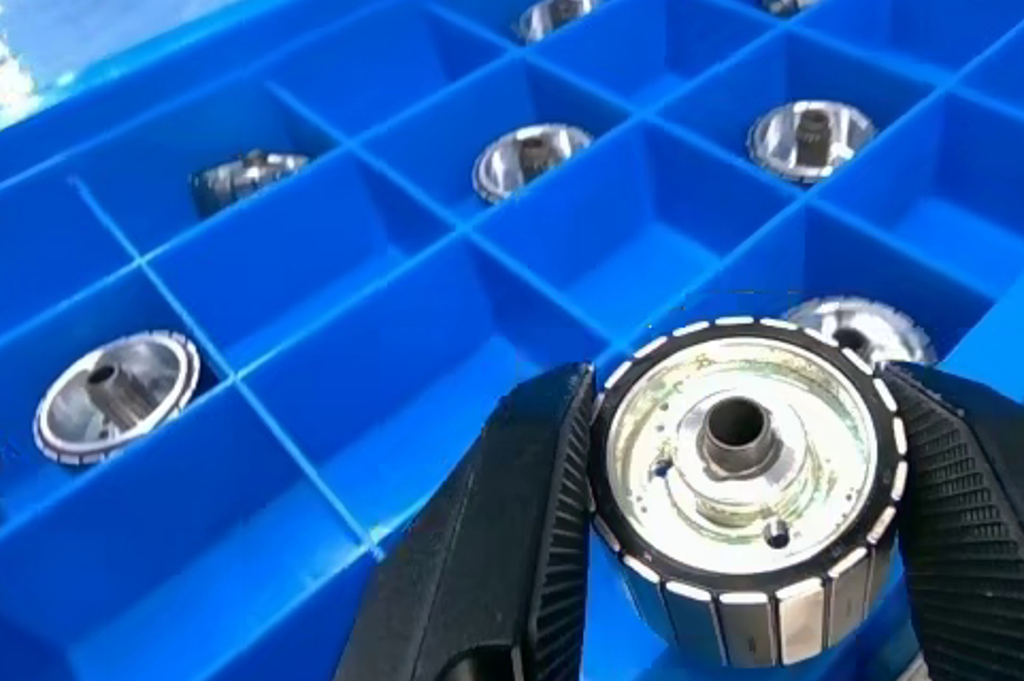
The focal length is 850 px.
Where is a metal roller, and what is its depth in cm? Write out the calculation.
Position in the image: (748, 441)
Edge pixels: (748, 320), (748, 665)
Span in the image = 665 − 320 = 345 px
Physical span ≈ 3.8 cm
Depth = focal length × physical span ÷ span in the image = 850 × 3.8 ÷ 345 = 9.4 cm
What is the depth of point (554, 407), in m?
0.09
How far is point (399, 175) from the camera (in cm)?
21.1
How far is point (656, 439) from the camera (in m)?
0.09
